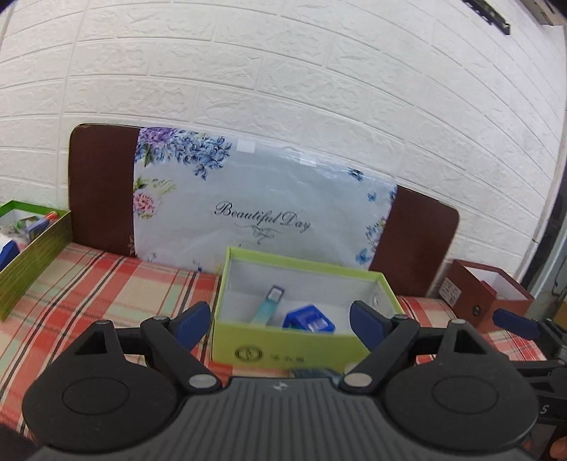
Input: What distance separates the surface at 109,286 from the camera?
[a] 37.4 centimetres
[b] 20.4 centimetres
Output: [a]
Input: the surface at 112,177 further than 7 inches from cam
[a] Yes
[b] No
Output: [a]
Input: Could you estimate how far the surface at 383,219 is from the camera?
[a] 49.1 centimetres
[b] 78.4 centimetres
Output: [a]
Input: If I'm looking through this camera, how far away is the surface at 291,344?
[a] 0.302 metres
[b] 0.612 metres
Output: [a]
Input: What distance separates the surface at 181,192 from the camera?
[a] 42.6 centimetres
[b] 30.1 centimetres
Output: [a]
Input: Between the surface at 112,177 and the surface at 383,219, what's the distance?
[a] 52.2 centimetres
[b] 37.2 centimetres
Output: [a]
